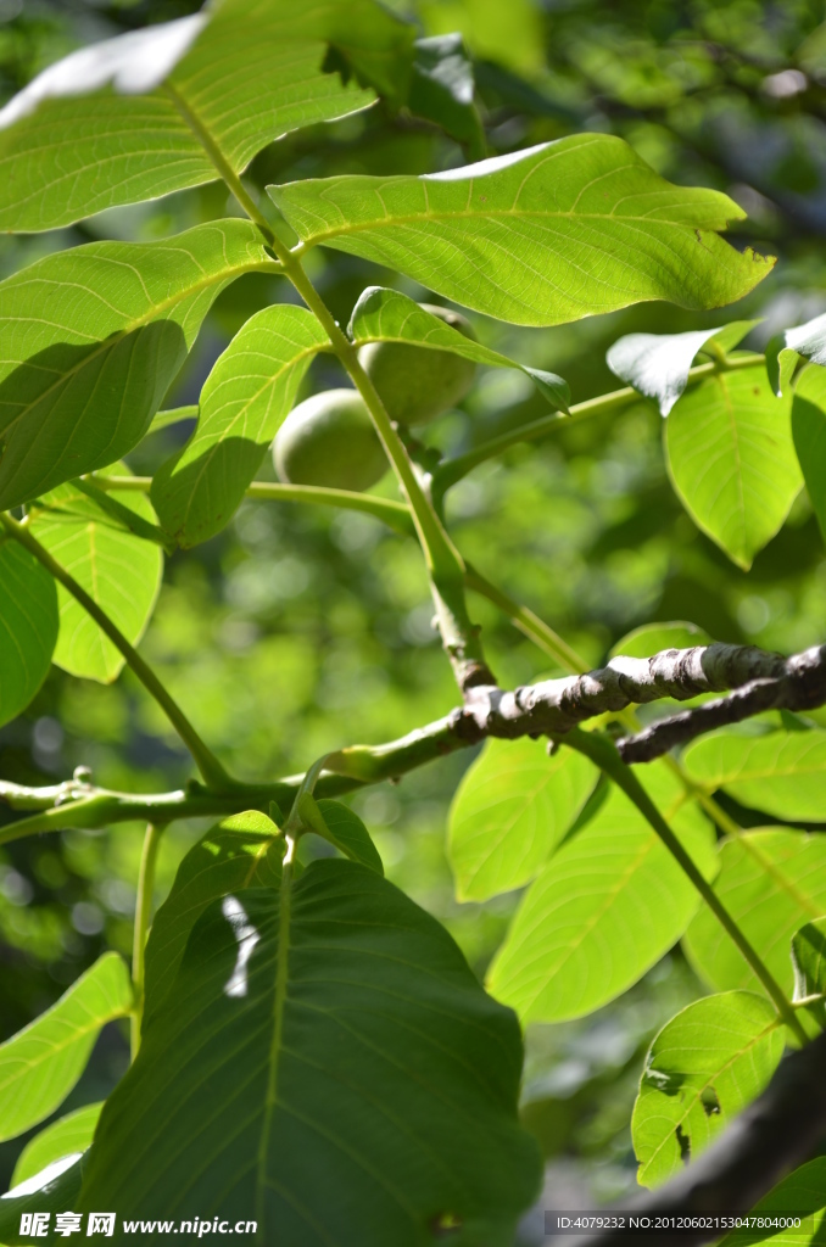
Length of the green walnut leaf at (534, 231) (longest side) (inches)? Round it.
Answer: 5
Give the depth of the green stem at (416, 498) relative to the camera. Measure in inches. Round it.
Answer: 18
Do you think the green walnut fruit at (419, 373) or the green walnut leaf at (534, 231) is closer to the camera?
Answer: green walnut leaf
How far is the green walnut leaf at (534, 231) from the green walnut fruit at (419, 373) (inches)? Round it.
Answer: 5
